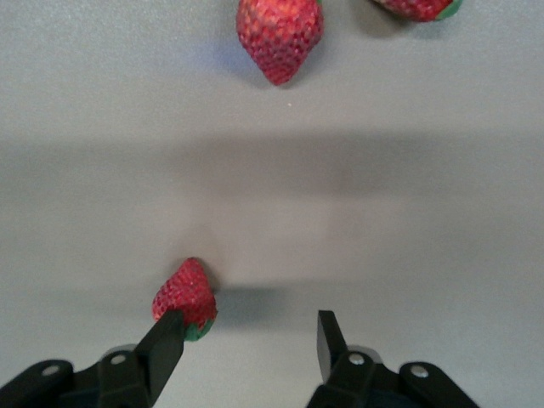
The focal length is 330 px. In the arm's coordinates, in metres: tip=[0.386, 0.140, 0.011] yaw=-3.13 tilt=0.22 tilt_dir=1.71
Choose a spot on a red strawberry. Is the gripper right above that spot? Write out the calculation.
Red strawberry: at (280, 31)
Where the gripper would land: (253, 300)
Gap right in the picture ≈ 0.014 m
Gap up in the picture ≈ 0.129 m
Picture right, in the arm's axes = (cos(yaw), sin(yaw)) = (cos(-3.13), sin(-3.13)) = (-1.000, -0.012)
Picture up, in the arm's axes = (-sin(yaw), cos(yaw)) = (0.012, -1.000)
Move = gap right × picture right + gap up × picture up = 0.014 × (-1.000, -0.012) + 0.129 × (0.012, -1.000) = (-0.012, -0.129) m
Target = tip + move = (0.386, 0.140) + (-0.012, -0.129) = (0.374, 0.011) m
Distance to move = √((-0.012)² + (-0.129)²) = 0.130 m
Lined up (within 0.02 m)? 0.130 ≥ 0.02, so no
